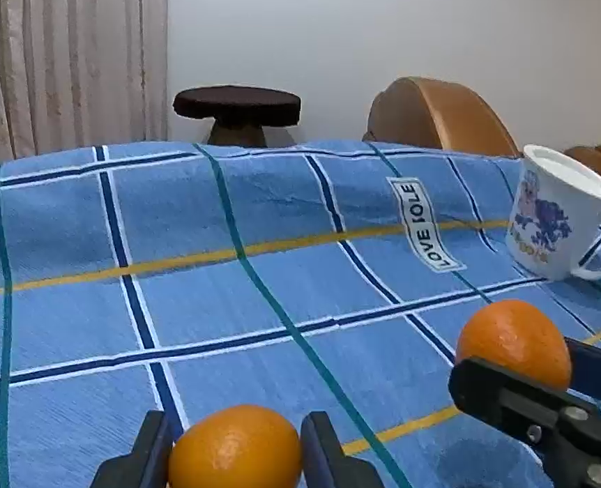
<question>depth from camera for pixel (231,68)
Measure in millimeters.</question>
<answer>Roughly 2331 millimeters.</answer>
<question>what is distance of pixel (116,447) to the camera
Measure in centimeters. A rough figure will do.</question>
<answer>The depth is 15 centimeters.</answer>
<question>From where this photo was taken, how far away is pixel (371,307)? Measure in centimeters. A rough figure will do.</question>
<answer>Approximately 26 centimeters.</answer>
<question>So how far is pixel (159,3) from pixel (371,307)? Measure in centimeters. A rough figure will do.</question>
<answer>Around 233 centimeters.</answer>
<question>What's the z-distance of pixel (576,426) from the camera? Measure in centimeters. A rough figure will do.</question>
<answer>9 centimeters, roughly.</answer>
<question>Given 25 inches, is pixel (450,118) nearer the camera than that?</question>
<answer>No</answer>
